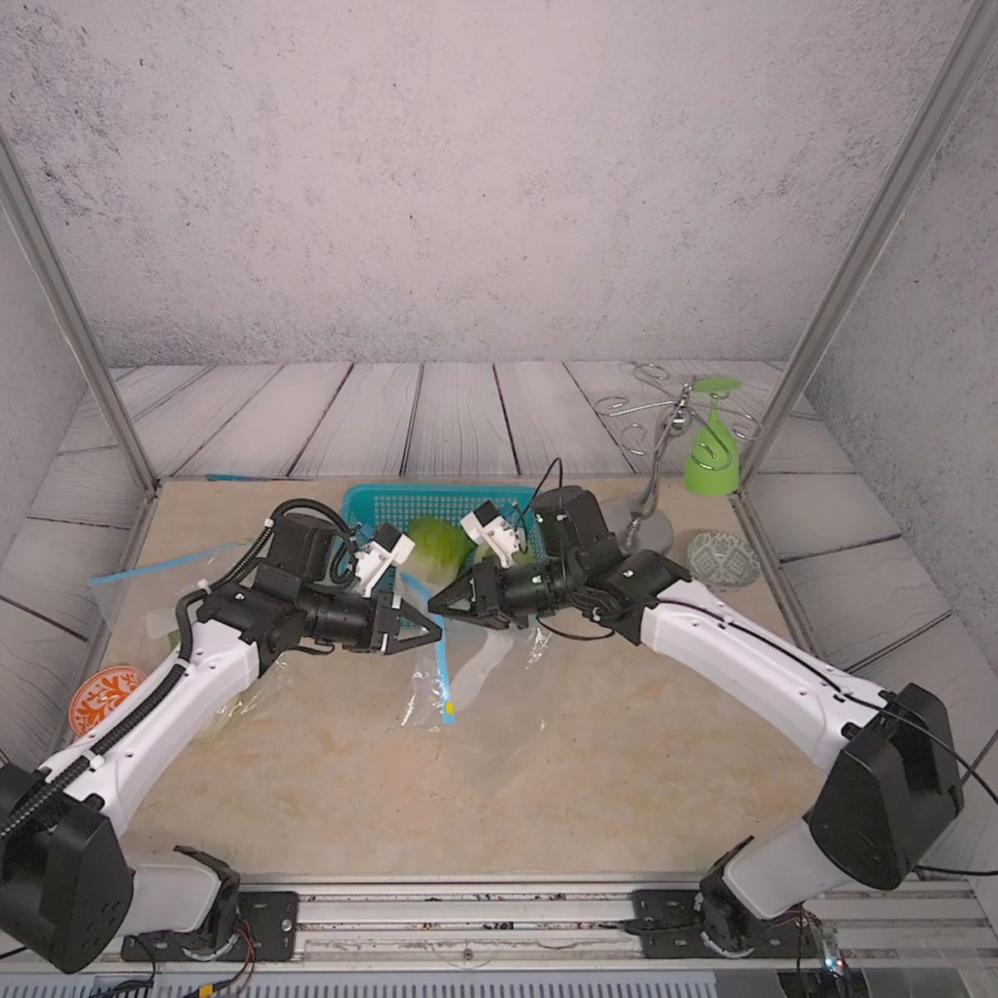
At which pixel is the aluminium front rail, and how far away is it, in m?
(387, 921), 0.760 m
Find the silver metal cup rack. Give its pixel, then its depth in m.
(663, 399), 0.931 m
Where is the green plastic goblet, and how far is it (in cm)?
(713, 460), 86.7 cm
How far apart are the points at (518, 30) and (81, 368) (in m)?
0.804
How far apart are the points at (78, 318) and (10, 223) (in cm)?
15.7
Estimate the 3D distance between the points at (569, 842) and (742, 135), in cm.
94.9
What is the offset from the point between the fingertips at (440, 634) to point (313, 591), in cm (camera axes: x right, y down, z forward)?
-13.8, -5.7, -6.5
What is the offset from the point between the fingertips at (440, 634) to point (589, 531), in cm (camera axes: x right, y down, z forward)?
14.3, -12.2, -10.4
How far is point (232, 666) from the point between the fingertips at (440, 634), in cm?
27.0
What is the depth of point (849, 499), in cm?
96.0
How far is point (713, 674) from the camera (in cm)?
53.1
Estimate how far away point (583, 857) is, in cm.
80.3
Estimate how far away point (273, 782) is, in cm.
86.6
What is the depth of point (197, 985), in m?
0.709
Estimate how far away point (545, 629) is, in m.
0.679
